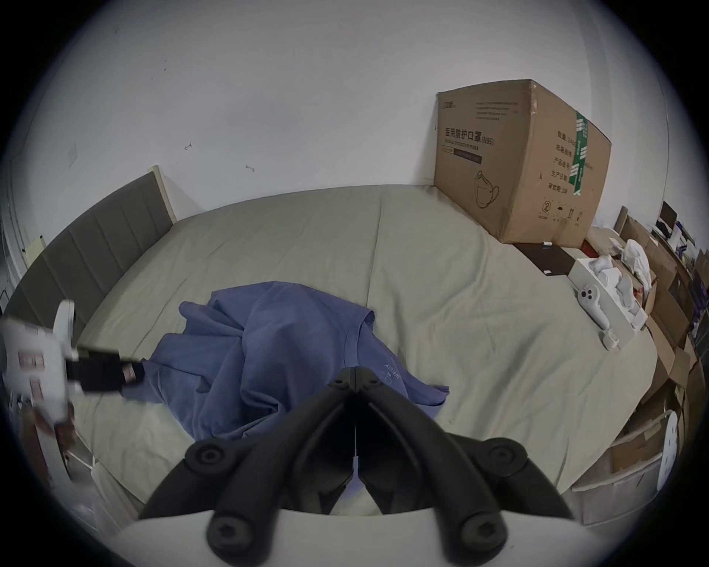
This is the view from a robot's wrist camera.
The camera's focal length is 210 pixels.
<question>Check the photo: how much farther is the spot at <423, 164> than the spot at <321, 255>? (in cm) Digits only.</question>
<answer>42.6</answer>
<question>which is nearer, the spot at <377, 405> or the spot at <365, 136></question>
<answer>spot at <377, 405></answer>
<question>Need depth of the spot at <520, 184> from the camera. (in cm) Digits only.</question>
<answer>40.9</answer>
<question>Tell me if the spot at <447, 164> is beyond 170 centimetres from the camera. True or false?</question>
<answer>False</answer>
<question>What is the distance between the spot at <520, 184> and the spot at <423, 164>, measured point to point? (in cm) Digits only.</question>
<answer>62.0</answer>
<question>Taking depth into account, what's the distance between the spot at <377, 405> and the spot at <447, 164>? (in cm) Digits only.</question>
<answer>101.6</answer>
